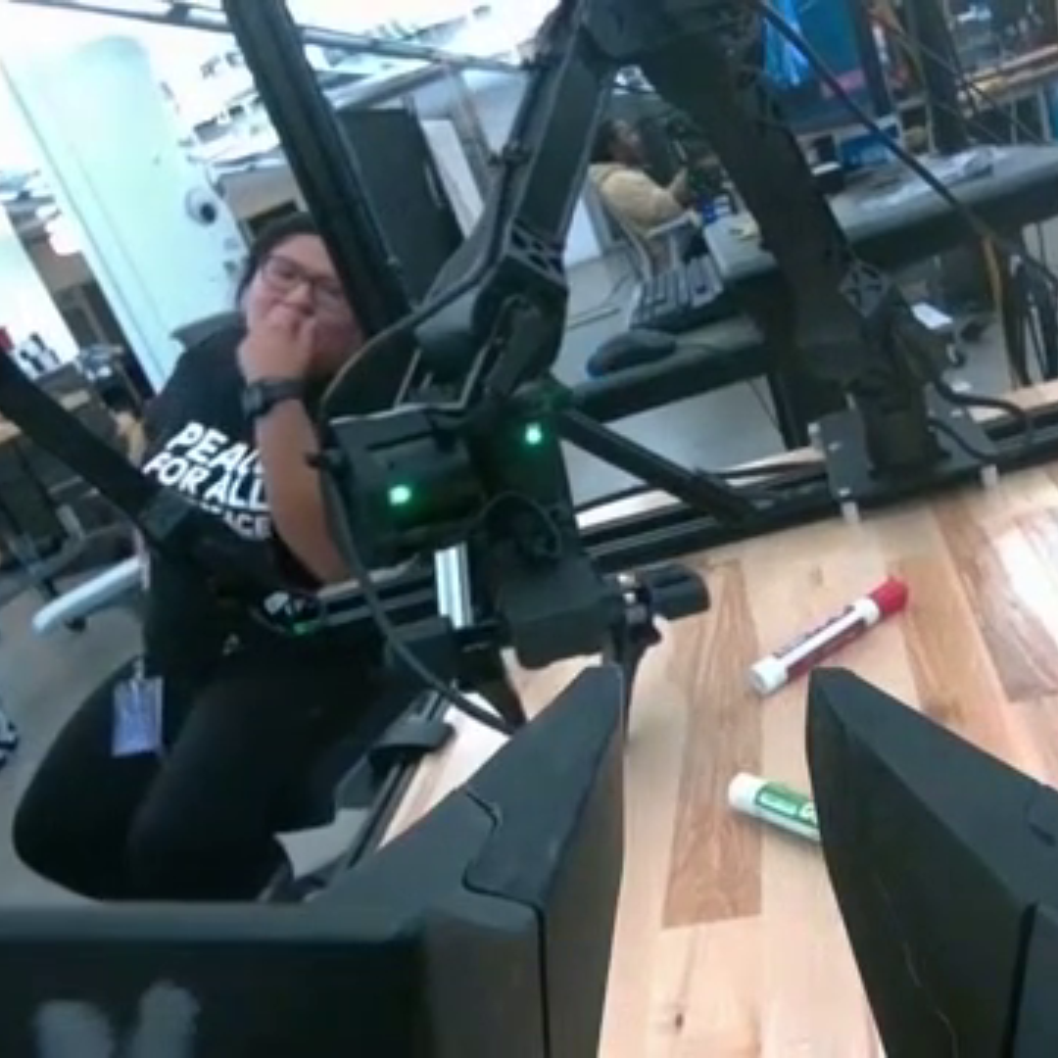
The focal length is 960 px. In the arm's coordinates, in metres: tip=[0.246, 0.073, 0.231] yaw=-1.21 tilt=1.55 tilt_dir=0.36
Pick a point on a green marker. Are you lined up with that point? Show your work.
Green marker: at (759, 797)
Going straight down, the gripper lands: below the image
Error right in the image ≈ -0.010 m
Error up in the image ≈ 0.289 m
Image right, in the arm's axes = (cos(yaw), sin(yaw)) = (cos(-1.21), sin(-1.21)) = (0.353, -0.936)
Image up, in the arm's axes = (-sin(yaw), cos(yaw)) = (0.936, 0.353)
Move = error right * image right + error up * image up = -0.010 * (0.353, -0.936) + 0.289 * (0.936, 0.353) = (0.267, 0.111) m
Target = tip + move = (0.246, 0.073) + (0.267, 0.111) = (0.513, 0.184) m
Distance to move = sqrt(0.267^2 + 0.111^2) = 0.289 m
Lined up (within 0.02 m)? 0.289 >= 0.02, so no
